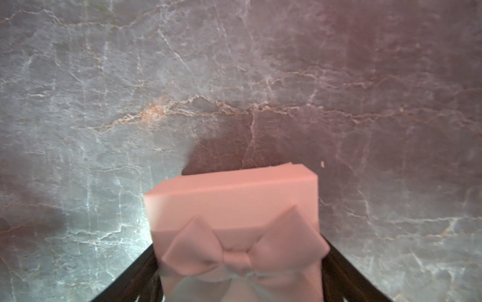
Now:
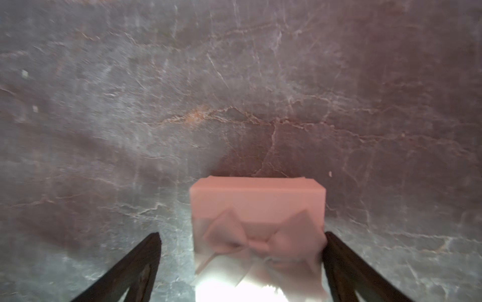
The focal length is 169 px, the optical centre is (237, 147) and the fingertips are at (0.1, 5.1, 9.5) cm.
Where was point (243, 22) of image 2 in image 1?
out of view
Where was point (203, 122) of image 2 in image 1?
[164, 119]
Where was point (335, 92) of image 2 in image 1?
[321, 65]
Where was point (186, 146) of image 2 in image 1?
[147, 151]
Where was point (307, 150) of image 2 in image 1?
[294, 139]
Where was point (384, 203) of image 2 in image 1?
[384, 190]
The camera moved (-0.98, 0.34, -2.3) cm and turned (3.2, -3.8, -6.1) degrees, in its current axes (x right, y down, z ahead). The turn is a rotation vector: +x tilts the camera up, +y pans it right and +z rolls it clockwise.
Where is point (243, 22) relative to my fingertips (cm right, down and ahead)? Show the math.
Match in image 1: out of view, so can't triangulate
Depth: about 12.4 cm
Right of the camera: about 0.4 cm
Down from the camera: about -8.6 cm
Offset = (right, down, depth) - fingertips = (0.4, -8.6, 12.4) - (0.1, 5.1, 9.5) = (0.3, -13.7, 2.9) cm
Between the fingers? no
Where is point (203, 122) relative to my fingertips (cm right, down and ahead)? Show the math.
Match in image 1: (164, 119)
Lens distortion: small
With the camera's turn undone = (164, 119) rotated by (-3.2, 3.8, 6.1) degrees = (180, 122)
Disparity in x = 180 - 203 = -23 px
Pixels from centre = 180 - 237 = -57 px
Depth = (focal length * move right - pixels from centre * move ahead) / disparity = (169 * (-0.98) - (-57) * (-2.3)) / (-23) = (-165.62 - 131.1) / (-23) = -296.72 / (-23) = 12.9 cm
Right of the camera = (x - centre x) * depth / focal length = (203 - 237) * 12.9 / 169 = -2.6 cm
Down from the camera = (y - centre y) * depth / focal length = (122 - 147) * 12.9 / 169 = -1.9 cm
Offset = (right, down, depth) - fingertips = (-2.6, -1.9, 12.9) - (0.1, 5.1, 9.5) = (-2.7, -7.0, 3.4) cm
Between the fingers? no
